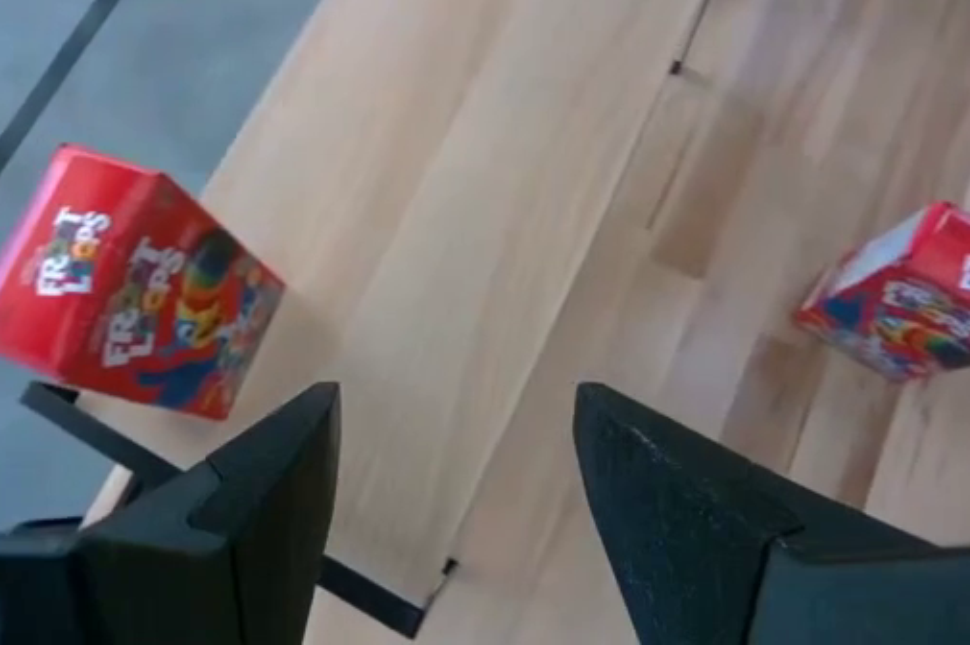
- I'd like to know the width of the red box near column 129, row 290. Answer in a sentence.
- In reality, the red box near column 129, row 290 is 72 mm wide.
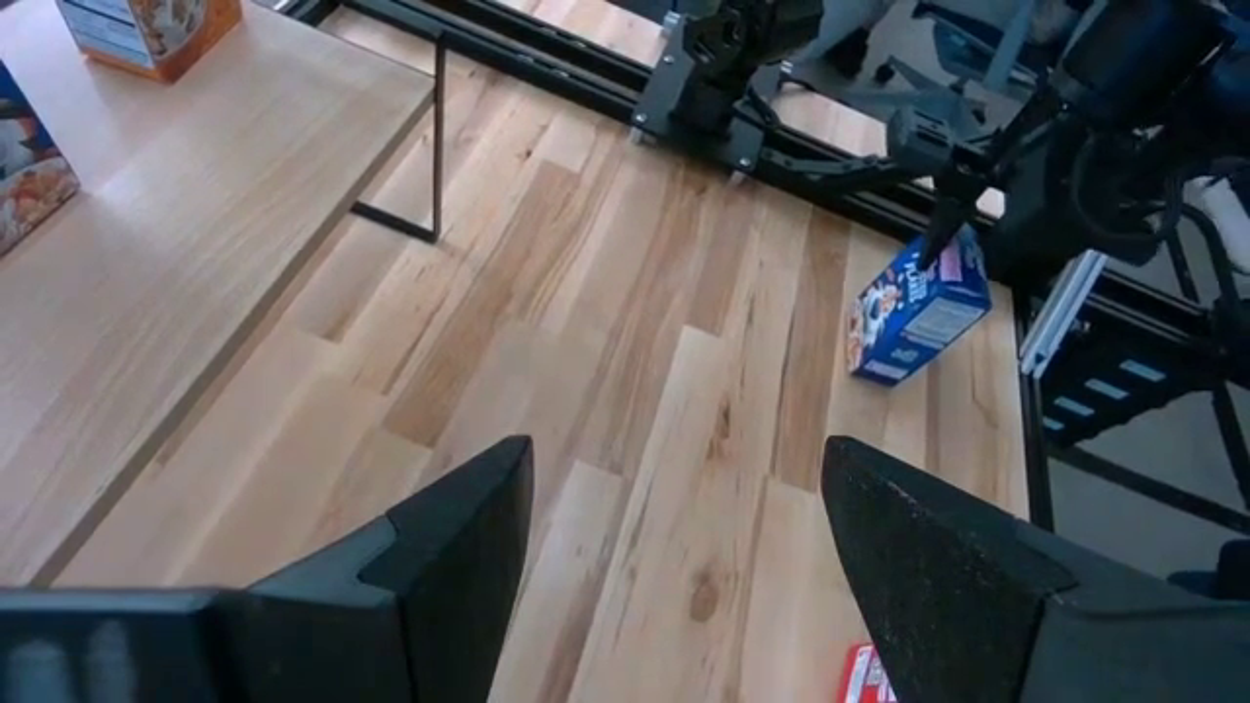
- I'd like to know the width of the box near column 918, row 311. Answer in a sentence.
- In reality, the box near column 918, row 311 is 77 mm wide.
